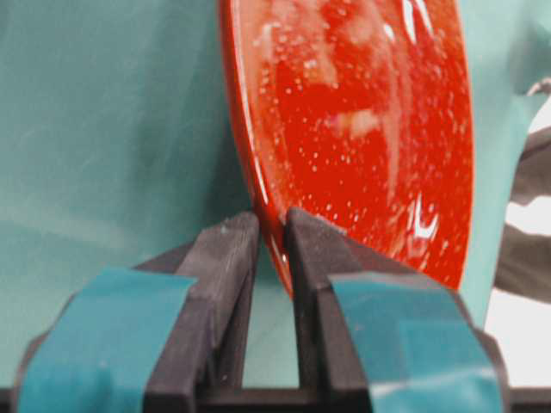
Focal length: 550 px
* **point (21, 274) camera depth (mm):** 254
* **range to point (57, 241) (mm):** 260
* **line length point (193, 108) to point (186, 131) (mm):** 12
